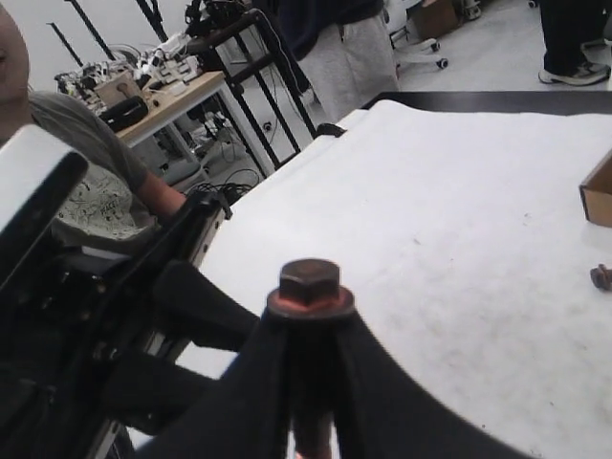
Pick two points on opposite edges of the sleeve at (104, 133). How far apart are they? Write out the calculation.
Actual span ~ 22.8 cm
Endpoints: (83, 104), (142, 184)
Span in pixels = sqrt((142 - 83)**2 + (184 - 104)**2) = 99 px
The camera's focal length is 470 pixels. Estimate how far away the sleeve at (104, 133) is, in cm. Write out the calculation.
Depth = focal length * actual span / span in pixels = 470 * 22.8 / 99 = 108.2 cm
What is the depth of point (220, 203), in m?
0.254
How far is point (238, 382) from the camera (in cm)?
8.1
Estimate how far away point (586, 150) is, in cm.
50.9
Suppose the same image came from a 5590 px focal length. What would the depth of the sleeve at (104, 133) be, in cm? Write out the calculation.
Depth = focal length * actual span / span in pixels = 5590 * 22.8 / 99 = 1287.4 cm
